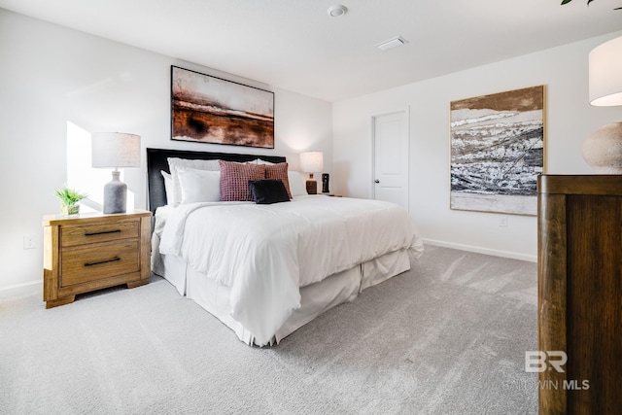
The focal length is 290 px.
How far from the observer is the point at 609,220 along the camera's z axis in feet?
1.91

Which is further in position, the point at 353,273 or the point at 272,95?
the point at 272,95

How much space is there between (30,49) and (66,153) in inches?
35.7

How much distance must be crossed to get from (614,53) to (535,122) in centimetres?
268

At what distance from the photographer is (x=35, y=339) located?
1.74 m

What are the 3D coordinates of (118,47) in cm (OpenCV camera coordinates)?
(-200, -166, 296)

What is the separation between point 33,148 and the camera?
2533 mm

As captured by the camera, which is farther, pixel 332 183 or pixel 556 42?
pixel 332 183

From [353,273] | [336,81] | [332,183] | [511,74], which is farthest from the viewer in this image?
[332,183]

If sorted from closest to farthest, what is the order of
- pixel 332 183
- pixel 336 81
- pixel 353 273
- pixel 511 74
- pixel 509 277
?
pixel 353 273 < pixel 509 277 < pixel 511 74 < pixel 336 81 < pixel 332 183

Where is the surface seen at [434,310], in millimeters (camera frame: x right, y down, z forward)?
(925, 769, 2131)

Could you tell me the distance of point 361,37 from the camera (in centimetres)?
290

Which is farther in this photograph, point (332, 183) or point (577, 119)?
point (332, 183)

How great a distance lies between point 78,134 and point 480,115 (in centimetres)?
456

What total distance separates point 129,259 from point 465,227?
400 centimetres

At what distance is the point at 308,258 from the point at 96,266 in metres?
1.85

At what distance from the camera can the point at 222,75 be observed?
3777 mm

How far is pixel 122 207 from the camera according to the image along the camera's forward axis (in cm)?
263

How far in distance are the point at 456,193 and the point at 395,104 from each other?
67.2 inches

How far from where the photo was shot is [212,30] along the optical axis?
2.74m

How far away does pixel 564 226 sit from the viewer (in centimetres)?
62

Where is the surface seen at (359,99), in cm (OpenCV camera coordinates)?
(85, -190, 504)

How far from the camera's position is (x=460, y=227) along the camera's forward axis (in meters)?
3.98
